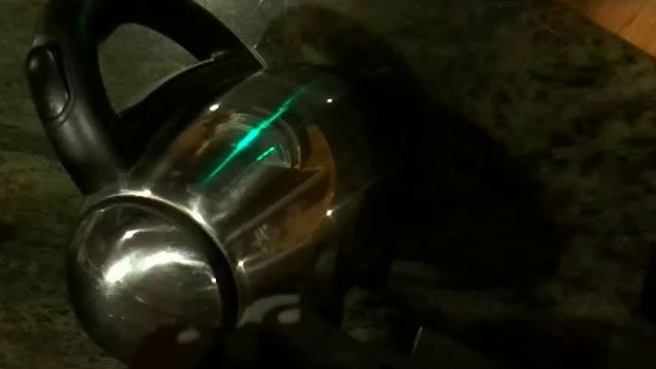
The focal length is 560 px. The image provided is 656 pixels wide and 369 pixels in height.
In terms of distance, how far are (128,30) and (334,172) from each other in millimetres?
237

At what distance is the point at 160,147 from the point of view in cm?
27.1

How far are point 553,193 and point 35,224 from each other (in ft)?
1.50

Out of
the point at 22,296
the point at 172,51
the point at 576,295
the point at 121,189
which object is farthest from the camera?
the point at 22,296

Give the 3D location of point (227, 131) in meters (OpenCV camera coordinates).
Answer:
(-0.049, -0.026, 0.285)

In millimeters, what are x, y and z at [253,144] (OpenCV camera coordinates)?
(-36, -20, 283)

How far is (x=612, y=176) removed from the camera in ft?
1.21

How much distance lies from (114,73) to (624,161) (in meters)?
0.39

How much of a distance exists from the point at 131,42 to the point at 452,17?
0.25 metres

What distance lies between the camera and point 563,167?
0.38 m

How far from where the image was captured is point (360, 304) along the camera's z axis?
46.0cm

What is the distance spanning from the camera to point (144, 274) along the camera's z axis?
0.24 metres

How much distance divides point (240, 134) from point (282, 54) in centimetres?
15.3

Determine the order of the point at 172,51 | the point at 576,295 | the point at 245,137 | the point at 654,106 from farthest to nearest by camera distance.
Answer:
the point at 172,51, the point at 576,295, the point at 654,106, the point at 245,137

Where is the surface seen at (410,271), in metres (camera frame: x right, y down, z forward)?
(0.065, 0.069, 0.437)

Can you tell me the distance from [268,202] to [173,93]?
88 millimetres

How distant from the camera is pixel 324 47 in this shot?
408 millimetres

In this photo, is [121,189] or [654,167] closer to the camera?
[121,189]

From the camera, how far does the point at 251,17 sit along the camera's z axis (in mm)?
419

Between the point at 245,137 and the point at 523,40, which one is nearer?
the point at 245,137

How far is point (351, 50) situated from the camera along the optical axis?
40.2cm

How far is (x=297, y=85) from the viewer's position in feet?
1.09

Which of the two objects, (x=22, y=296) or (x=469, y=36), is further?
(x=22, y=296)
